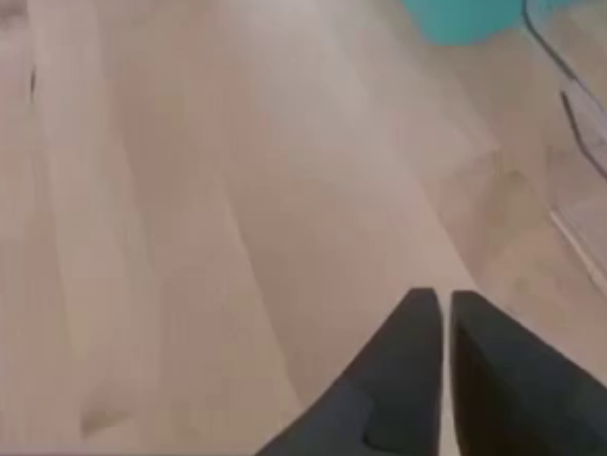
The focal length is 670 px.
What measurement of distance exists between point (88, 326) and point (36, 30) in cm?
24.8

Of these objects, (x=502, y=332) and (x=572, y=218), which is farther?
(x=572, y=218)

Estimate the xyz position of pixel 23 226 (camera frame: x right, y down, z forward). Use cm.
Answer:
(-14.8, -0.1, 38.1)

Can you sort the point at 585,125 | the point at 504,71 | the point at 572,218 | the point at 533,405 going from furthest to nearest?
the point at 504,71 → the point at 585,125 → the point at 572,218 → the point at 533,405

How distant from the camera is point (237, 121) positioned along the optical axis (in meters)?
0.39

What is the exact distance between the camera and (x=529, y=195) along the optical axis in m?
0.31

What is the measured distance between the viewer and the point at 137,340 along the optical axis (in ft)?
1.06

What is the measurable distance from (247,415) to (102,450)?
0.06m

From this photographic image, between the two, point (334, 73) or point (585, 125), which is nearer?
point (585, 125)

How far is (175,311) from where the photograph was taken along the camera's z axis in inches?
12.86

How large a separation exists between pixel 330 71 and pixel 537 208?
0.488 feet

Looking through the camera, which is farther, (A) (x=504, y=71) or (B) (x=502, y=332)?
(A) (x=504, y=71)

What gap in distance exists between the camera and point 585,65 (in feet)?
1.13

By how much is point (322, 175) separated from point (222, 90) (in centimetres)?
9.4

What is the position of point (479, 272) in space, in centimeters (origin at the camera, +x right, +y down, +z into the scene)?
(7.9, 2.0, 29.5)

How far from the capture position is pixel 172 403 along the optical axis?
0.30 m

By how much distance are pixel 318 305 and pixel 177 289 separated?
71 millimetres

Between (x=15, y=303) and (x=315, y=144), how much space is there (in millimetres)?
170

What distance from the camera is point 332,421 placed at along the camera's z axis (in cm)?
6.5

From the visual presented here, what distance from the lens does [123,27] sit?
459 mm

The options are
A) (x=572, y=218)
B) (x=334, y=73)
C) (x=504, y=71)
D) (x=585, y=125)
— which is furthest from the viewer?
(x=334, y=73)

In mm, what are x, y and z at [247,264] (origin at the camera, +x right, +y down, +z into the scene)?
(-26, 17, 330)

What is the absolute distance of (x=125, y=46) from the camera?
0.45m
